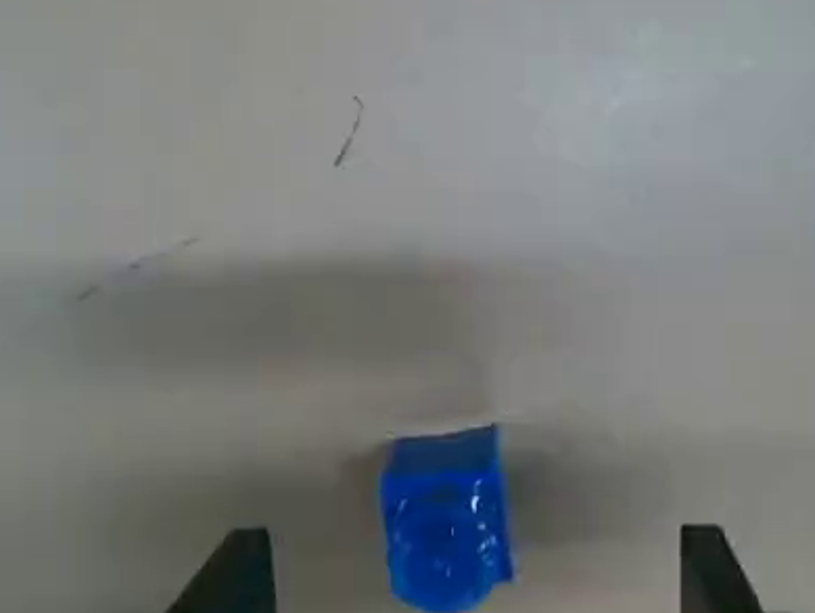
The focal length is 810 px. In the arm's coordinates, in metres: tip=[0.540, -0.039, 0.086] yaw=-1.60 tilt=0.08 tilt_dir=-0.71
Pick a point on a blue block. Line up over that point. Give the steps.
Blue block: at (444, 519)
Going straight down, the gripper lands at: (484, 471)
Gap right in the image ≈ -0.010 m
Gap up in the image ≈ -0.008 m
Image right, in the arm's axes = (cos(yaw), sin(yaw)) = (cos(-1.60), sin(-1.60)) = (-0.029, -1.000)
Image up, in the arm's axes = (-sin(yaw), cos(yaw)) = (1.000, -0.029)
Move = gap right * image right + gap up * image up = -0.010 * (-0.029, -1.000) + (-0.008) * (1.000, -0.029) = (-0.008, 0.010) m
Goal = tip + move = (0.540, -0.039) + (-0.008, 0.010) = (0.532, -0.029) m
Distance to move = sqrt((-0.008)^2 + 0.010^2) = 0.013 m
Lined up to begin with (within 0.02 m)? 0.013 < 0.02, so yes
